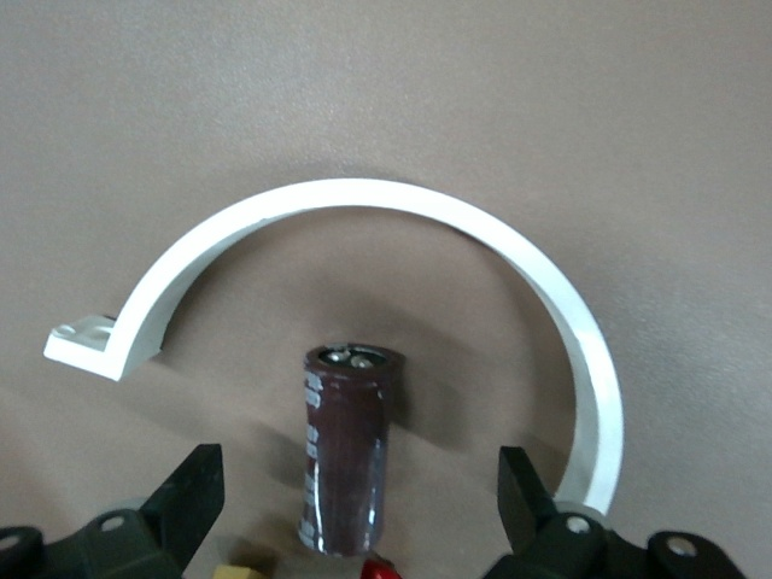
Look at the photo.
the electrolytic capacitor width, estimated: 2.5 centimetres
the electrolytic capacitor length estimate: 6.7 centimetres
estimated 3D distance, the white curved strip seen at (362, 192) to the electrolytic capacitor seen at (346, 445): 7.5 centimetres
